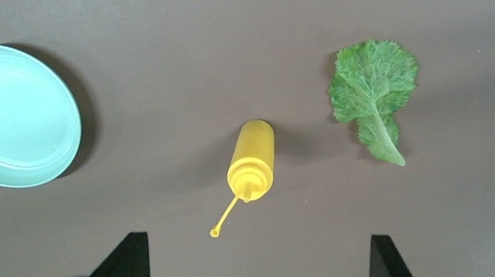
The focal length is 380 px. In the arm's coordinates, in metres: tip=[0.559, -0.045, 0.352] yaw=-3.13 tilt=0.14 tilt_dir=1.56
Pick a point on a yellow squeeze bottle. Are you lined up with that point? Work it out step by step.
Yellow squeeze bottle: pixel (251, 159)
Where the gripper would land: (277, 85)
Offset right in the picture: about -0.026 m
Offset up in the picture: about -0.052 m
Picture right, in the arm's axes = (cos(yaw), sin(yaw)) = (cos(-3.13), sin(-3.13)) = (-1.000, -0.012)
Picture up, in the arm's axes = (-sin(yaw), cos(yaw)) = (0.012, -1.000)
Move = offset right * picture right + offset up * picture up = -0.026 * (-1.000, -0.012) + (-0.052) * (0.012, -1.000) = (0.025, 0.052) m
Target = tip + move = (0.559, -0.045) + (0.025, 0.052) = (0.584, 0.007) m
Distance to move = sqrt(0.025^2 + 0.052^2) = 0.058 m
Lined up (within 0.02 m)? 0.058 >= 0.02, so no
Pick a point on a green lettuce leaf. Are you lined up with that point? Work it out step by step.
Green lettuce leaf: pixel (371, 90)
Where the gripper would land: (277, 85)
Offset right in the picture: about 0.121 m
Offset up in the picture: about -0.003 m
Picture right, in the arm's axes = (cos(yaw), sin(yaw)) = (cos(-3.13), sin(-3.13)) = (-1.000, -0.012)
Picture up, in the arm's axes = (-sin(yaw), cos(yaw)) = (0.012, -1.000)
Move = offset right * picture right + offset up * picture up = 0.121 * (-1.000, -0.012) + (-0.003) * (0.012, -1.000) = (-0.121, 0.002) m
Target = tip + move = (0.559, -0.045) + (-0.121, 0.002) = (0.438, -0.043) m
Distance to move = sqrt((-0.121)^2 + 0.002^2) = 0.121 m
Lined up (within 0.02 m)? 0.121 >= 0.02, so no
